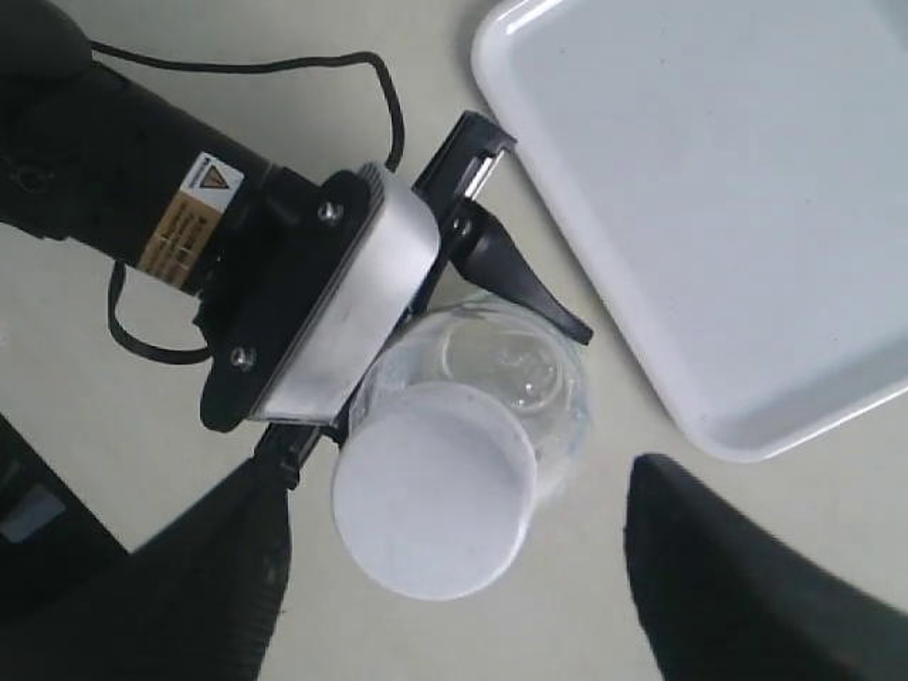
Q1. Gripper needs to go left or right to reach the tray near column 711, row 185?
A1. right

Q2. how much further forward from fingertips to the cap near column 432, row 490
A2. 1.3 cm

Q3. State the up/down offset of the tray near column 711, row 185 from the gripper's pointing line in the end effector's frame.
A3. 1.3 cm up

Q4. fingertips to the tray near column 711, row 185, forward component along the gripper's pointing direction only?
A4. 24.1 cm

Q5. How far should the hand move laterally to line up with the cap near column 432, row 490?
A5. 0.5 cm to the left

